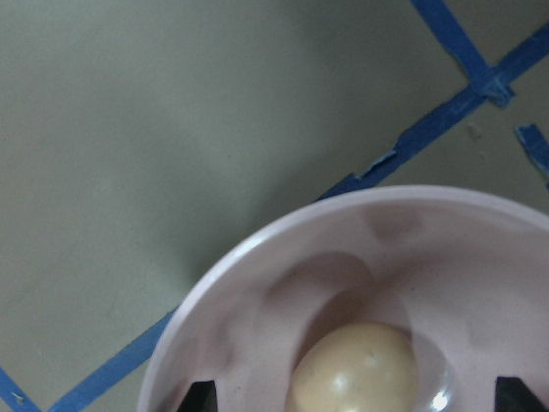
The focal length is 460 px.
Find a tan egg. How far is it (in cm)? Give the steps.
Location: (352, 393)
Edges: (289, 392), (416, 392)
Size in pixels = 416 − 289 = 127 px
Real size ≈ 4.6 cm
Depth = focal length × real size ÷ size in pixels = 460 × 4.6 ÷ 127 = 16.7 cm
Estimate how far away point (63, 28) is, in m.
0.174
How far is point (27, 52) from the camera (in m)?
0.176
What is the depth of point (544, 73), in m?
0.175
